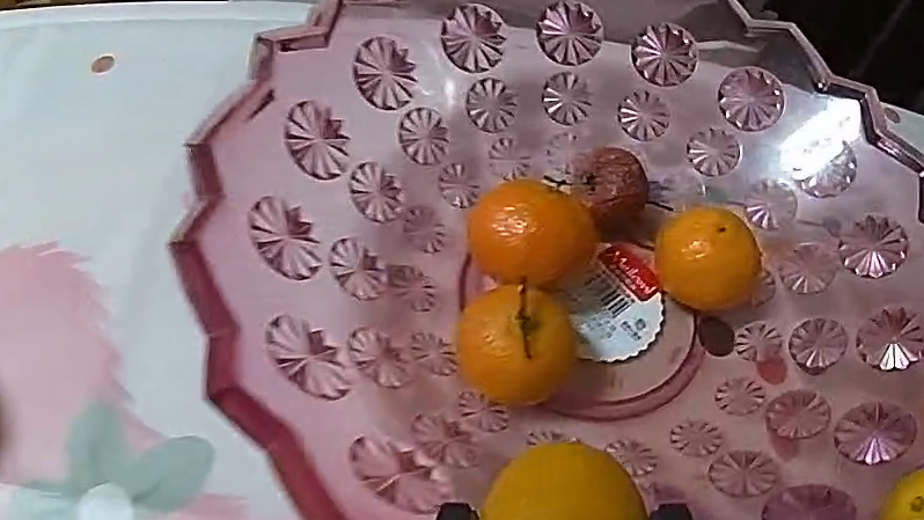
Is the small orange at (528, 234) narrow enough to fit between fingers with a 10 centimetres opening?
(1) No
(2) Yes

(2)

If the small orange at (528, 234) marks the destination, how far should the scalloped pink plastic dish at (425, 87) travel left/right, up/down and forward/back as the camera sees it?
(1) right 4.1 centimetres; up 6.4 centimetres; back 2.9 centimetres
(2) left 4.1 centimetres; up 6.4 centimetres; back 2.9 centimetres
(3) left 4.1 centimetres; down 6.4 centimetres; back 2.9 centimetres
(4) right 4.1 centimetres; down 6.4 centimetres; back 2.9 centimetres

(4)

